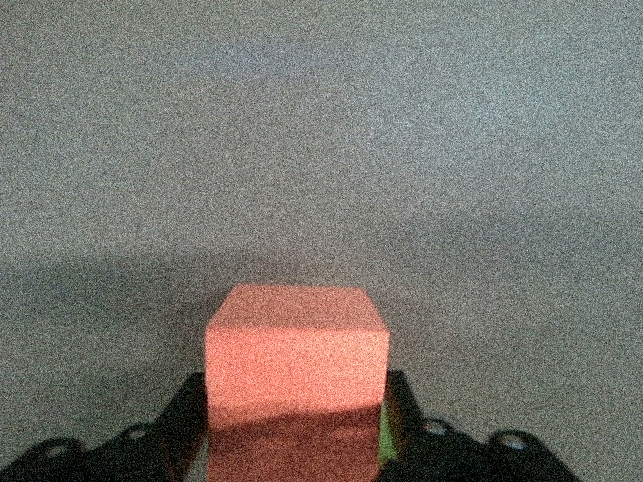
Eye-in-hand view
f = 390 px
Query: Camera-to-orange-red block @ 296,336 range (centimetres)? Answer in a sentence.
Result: From where the picture was taken, the orange-red block @ 296,336 is about 12.6 centimetres away.
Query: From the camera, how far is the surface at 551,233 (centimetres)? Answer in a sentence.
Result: Relative to the camera, the surface at 551,233 sits at a depth of 18.7 centimetres.
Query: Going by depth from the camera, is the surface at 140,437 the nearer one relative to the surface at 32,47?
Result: yep
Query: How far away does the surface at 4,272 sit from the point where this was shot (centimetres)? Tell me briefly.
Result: The scene depth at the surface at 4,272 is 18.0 centimetres.
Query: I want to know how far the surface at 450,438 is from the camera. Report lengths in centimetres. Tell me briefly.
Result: The surface at 450,438 sits 10.6 centimetres from the camera.
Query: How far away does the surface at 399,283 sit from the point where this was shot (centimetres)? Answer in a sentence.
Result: The camera is separated from the surface at 399,283 by 18.8 centimetres.
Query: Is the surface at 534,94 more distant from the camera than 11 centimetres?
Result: yep
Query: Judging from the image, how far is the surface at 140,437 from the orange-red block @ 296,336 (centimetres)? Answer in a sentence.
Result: The vector from the surface at 140,437 to the orange-red block @ 296,336 has a length of 5.2 centimetres.
